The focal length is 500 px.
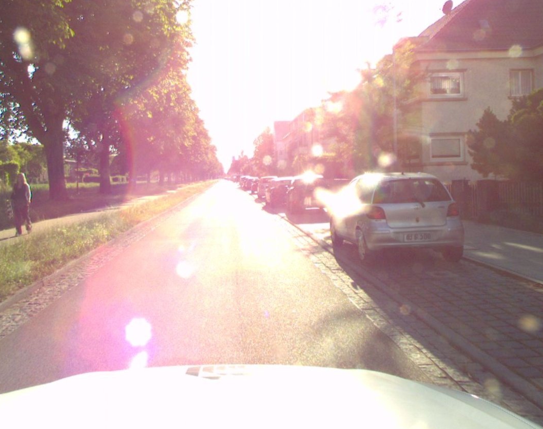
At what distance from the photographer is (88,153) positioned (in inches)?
1479

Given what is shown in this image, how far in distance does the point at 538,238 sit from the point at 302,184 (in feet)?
33.4

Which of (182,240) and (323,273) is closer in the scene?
(323,273)

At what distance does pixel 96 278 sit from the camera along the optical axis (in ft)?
24.5

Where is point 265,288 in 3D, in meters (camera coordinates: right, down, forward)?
(-0.13, 0.97, 6.82)

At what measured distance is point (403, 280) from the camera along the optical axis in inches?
286

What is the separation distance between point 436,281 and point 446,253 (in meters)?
1.86

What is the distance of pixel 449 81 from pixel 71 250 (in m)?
21.4

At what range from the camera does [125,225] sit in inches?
560

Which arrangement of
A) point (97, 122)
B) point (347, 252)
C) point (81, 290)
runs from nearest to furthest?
point (81, 290), point (347, 252), point (97, 122)

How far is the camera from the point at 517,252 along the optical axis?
29.4ft

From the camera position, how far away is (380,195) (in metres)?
8.57

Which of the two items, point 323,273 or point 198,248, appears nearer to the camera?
point 323,273

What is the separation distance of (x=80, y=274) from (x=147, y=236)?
493cm

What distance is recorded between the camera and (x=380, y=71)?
24.6 m

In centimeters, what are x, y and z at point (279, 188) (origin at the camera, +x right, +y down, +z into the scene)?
(23, -132, 2436)

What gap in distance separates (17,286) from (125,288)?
1480 millimetres

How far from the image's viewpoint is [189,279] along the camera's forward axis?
285 inches

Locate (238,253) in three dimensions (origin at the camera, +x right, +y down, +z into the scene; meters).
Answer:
(-0.70, 0.73, 9.61)

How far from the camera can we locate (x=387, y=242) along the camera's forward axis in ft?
27.1

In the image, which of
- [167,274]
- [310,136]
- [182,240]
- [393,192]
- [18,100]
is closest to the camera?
[167,274]

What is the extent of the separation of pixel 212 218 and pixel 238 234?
4.83 m

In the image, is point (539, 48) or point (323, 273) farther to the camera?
point (539, 48)
